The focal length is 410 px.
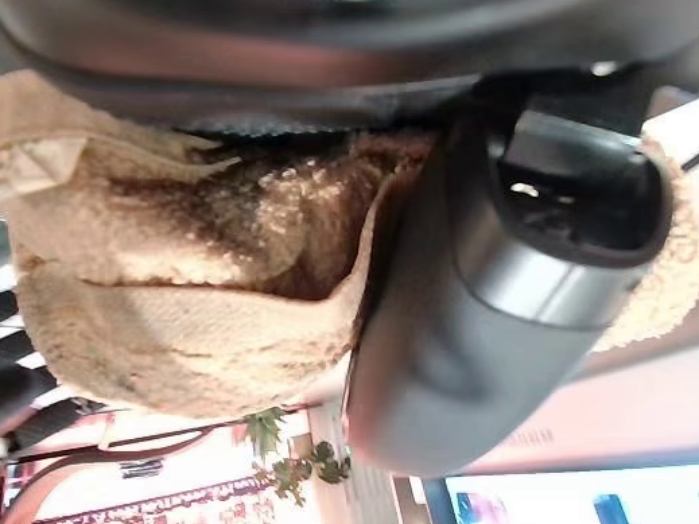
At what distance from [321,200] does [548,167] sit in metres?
0.035

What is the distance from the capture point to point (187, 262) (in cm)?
6.6

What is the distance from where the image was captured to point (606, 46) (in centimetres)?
5.0

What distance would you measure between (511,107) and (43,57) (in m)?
0.062

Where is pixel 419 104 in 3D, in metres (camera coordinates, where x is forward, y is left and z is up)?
(0.060, -0.010, 0.023)

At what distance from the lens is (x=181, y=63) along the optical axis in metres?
0.051

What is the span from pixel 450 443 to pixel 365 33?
0.073 m

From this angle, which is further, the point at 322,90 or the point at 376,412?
the point at 376,412

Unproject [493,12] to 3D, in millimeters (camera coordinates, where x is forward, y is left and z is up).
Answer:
(46, -16, 28)

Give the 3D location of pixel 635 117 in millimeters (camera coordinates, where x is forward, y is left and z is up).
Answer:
(53, -36, 18)

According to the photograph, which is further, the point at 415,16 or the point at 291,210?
the point at 291,210

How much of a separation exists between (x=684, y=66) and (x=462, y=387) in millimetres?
56

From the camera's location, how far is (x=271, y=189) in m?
0.070

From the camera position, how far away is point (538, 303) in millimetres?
53

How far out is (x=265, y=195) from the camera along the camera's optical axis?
6.9 cm

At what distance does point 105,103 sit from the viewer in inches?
2.30

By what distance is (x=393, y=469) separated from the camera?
0.327 feet

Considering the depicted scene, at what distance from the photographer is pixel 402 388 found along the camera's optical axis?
75 millimetres

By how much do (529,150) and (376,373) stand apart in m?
0.049
